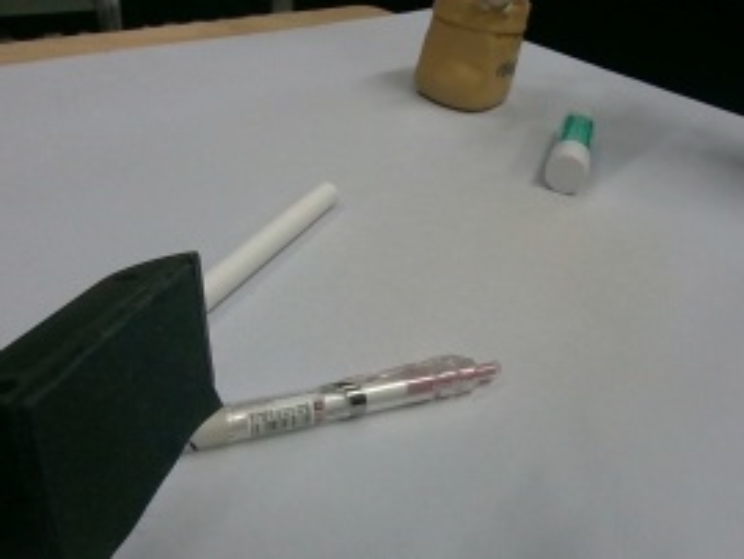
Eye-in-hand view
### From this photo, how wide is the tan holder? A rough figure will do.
About 7 cm.

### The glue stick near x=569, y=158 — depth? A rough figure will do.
About 36 cm.

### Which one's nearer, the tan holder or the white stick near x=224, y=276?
The white stick.

